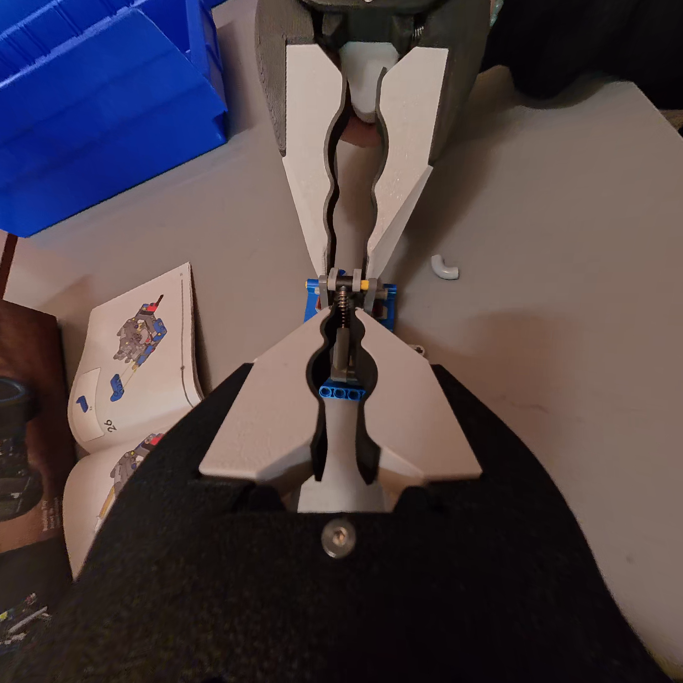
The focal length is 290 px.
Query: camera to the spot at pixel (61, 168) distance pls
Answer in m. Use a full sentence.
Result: Relative to the camera, the spot at pixel (61, 168) sits at a depth of 0.266 m.
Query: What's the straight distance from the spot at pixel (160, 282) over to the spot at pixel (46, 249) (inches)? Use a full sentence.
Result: A straight line from the spot at pixel (160, 282) to the spot at pixel (46, 249) would be 7.1 in long.
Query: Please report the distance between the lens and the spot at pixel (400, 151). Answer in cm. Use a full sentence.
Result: The spot at pixel (400, 151) lies at roughly 12.5 cm from the camera.
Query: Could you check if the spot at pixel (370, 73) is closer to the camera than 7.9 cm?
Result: no
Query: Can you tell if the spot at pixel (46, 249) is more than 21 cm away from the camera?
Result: yes
